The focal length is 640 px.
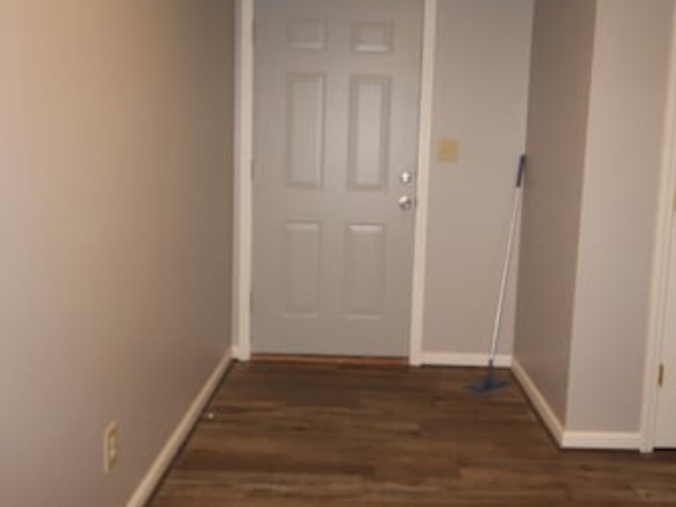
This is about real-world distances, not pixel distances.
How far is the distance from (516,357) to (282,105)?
6.14 feet

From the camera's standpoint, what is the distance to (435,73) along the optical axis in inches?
132

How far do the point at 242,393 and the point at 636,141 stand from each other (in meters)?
2.13

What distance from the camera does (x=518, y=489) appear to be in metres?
2.36

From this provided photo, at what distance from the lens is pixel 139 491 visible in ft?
7.16

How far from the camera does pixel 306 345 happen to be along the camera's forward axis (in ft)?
12.0

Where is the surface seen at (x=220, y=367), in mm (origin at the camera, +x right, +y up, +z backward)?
(-593, -576, -3363)

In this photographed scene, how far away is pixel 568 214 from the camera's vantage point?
267cm

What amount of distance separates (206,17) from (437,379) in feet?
6.98

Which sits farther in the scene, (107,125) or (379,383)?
(379,383)

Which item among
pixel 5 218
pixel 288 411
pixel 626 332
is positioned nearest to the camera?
pixel 5 218

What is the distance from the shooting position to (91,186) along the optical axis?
5.65 feet

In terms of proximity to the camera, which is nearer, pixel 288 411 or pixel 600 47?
pixel 600 47

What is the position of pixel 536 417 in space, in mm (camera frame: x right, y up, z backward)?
(930, -762, -2971)

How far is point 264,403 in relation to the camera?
10.2ft

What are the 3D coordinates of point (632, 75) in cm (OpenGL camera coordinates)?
(115, 69, -238)

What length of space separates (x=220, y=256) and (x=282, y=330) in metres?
0.65

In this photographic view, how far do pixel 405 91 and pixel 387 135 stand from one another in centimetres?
25

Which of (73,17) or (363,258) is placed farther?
(363,258)

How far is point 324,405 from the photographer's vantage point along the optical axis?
122 inches

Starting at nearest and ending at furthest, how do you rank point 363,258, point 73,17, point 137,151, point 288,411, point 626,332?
point 73,17 → point 137,151 → point 626,332 → point 288,411 → point 363,258

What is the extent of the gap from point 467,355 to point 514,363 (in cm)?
26

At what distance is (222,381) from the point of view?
334 centimetres
